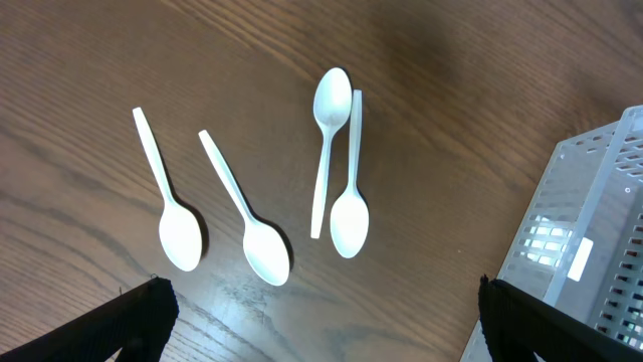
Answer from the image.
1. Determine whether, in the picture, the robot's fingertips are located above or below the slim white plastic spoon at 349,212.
below
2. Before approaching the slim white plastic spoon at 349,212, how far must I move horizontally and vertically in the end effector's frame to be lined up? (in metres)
0.025 right; 0.095 down
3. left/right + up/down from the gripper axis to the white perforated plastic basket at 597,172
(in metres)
0.218 right; 0.034 down
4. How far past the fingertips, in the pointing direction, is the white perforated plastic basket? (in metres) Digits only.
0.164
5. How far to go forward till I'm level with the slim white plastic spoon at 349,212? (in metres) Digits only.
0.202
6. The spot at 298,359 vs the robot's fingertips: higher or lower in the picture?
lower
